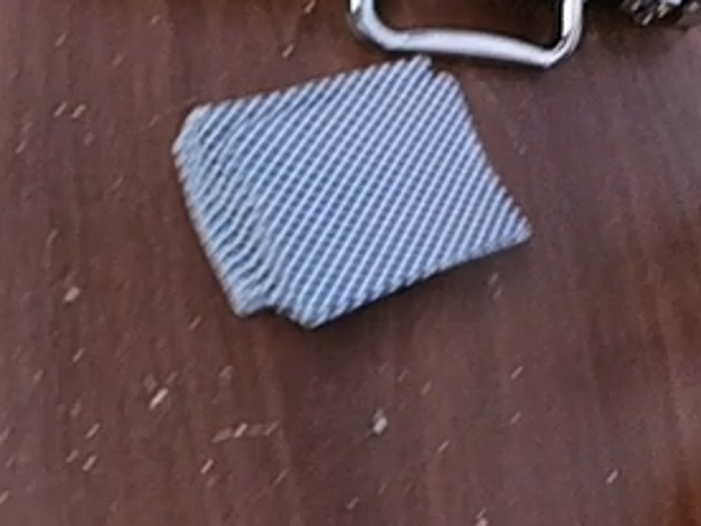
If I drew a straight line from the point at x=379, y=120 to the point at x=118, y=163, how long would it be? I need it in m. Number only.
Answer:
0.084
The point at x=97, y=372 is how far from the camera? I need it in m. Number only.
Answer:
0.240
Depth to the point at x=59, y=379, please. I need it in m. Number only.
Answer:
0.235
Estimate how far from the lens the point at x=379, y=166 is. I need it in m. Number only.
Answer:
0.270
